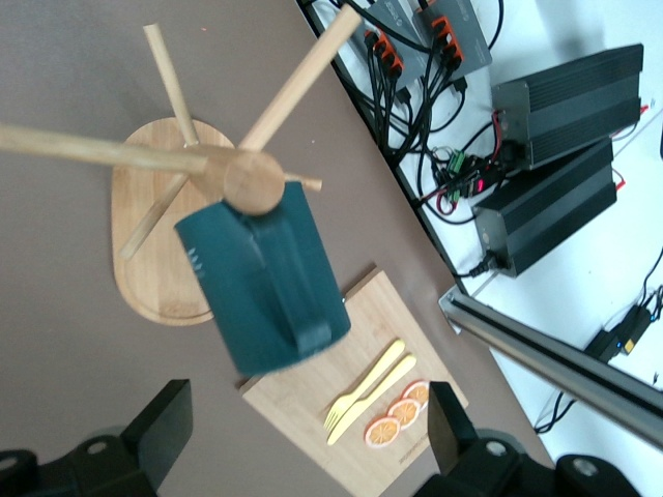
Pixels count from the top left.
The cup at (x=263, y=279) right of the gripper?
a. Yes b. No
-> b
Estimate the camera's range to the cup at (x=263, y=279).
a. 2.7 inches b. 6.4 inches c. 4.2 inches d. 9.7 inches
-> b
In the gripper frame, how far must I translate up or down so I'm aligned with the cup at (x=263, y=279)?
a. down by 2.0 inches b. up by 2.0 inches
-> b
